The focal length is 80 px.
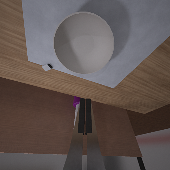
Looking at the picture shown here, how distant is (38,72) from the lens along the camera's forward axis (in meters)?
0.39

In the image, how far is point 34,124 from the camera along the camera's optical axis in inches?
19.64

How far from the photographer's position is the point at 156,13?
22.9cm

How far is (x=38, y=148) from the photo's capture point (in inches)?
17.37

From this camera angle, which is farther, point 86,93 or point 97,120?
point 97,120

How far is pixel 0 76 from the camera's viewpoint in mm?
410

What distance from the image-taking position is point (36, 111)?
0.55 metres

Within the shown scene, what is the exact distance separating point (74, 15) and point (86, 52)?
0.12m

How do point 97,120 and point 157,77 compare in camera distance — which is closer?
point 157,77

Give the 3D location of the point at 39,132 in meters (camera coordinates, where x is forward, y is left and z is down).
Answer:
(0.487, 0.276, 0.287)

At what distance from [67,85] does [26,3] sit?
33.5cm

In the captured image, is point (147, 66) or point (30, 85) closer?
point (147, 66)

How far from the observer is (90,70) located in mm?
322

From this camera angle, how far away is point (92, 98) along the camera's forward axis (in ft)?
1.81

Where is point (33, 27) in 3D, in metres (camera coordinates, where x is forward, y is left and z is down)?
(0.255, 0.166, -0.184)

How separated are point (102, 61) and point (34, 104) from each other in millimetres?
553

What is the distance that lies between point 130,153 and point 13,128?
2.750ft
